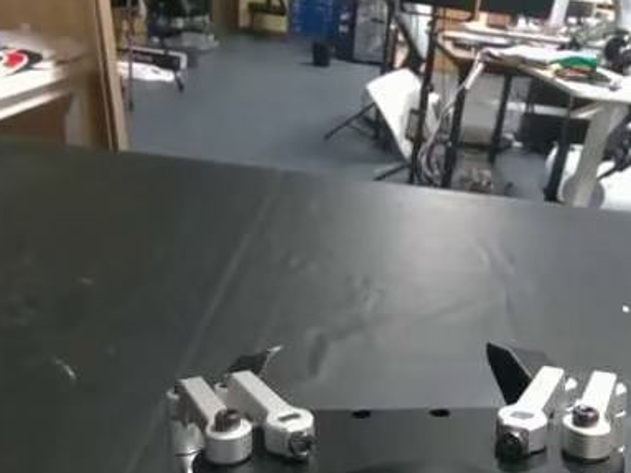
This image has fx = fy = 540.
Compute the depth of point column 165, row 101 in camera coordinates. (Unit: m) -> Roughly 4.062 m from the viewpoint.
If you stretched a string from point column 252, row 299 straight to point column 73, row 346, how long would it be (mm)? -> I'd say 131 mm.
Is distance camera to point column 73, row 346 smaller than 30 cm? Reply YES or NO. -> NO
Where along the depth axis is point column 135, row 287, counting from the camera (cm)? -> 44.8 cm.
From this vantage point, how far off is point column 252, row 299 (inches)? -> It's about 17.4 in away.
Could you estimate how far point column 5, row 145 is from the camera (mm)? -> Maybe 705 mm.
